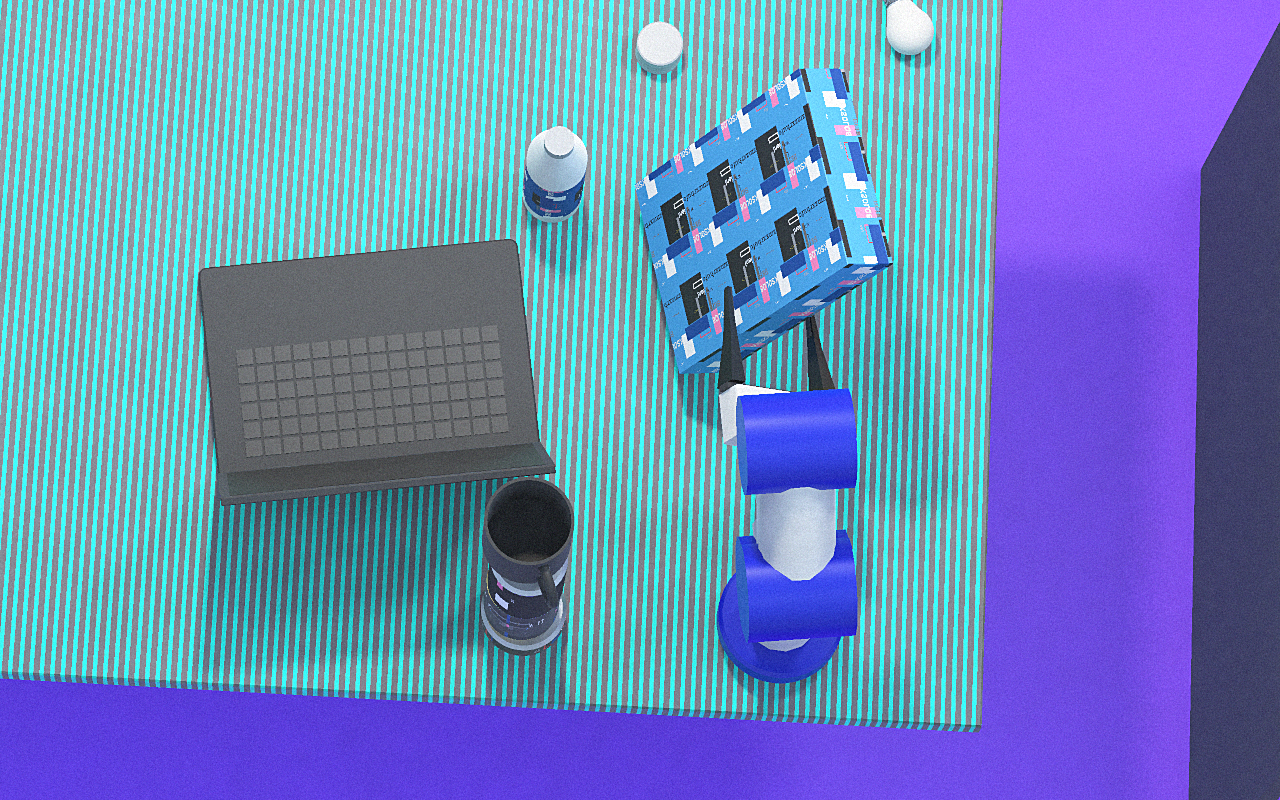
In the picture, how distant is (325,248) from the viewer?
5413 millimetres

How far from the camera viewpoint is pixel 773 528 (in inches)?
199.56

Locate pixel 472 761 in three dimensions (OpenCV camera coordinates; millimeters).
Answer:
(-188, 407, 6025)

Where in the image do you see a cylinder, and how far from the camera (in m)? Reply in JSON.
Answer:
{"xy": [659, 47], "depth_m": 5.452}

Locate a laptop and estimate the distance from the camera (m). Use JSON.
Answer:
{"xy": [370, 372], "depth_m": 5.370}

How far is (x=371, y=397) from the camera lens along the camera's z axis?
5.36 metres

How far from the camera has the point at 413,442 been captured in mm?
5354

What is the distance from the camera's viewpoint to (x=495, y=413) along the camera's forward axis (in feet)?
17.60

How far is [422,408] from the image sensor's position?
5363mm

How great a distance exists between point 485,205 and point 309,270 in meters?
0.19

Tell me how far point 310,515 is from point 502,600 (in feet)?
0.97

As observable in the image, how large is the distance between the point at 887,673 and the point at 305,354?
664 mm

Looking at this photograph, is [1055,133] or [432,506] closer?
[432,506]

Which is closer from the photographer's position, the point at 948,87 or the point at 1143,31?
the point at 948,87

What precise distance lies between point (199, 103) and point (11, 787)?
94.9cm

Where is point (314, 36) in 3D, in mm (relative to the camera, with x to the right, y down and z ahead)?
(-332, -371, 5468)

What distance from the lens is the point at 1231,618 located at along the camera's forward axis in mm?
5822

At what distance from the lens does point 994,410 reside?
616.2 centimetres
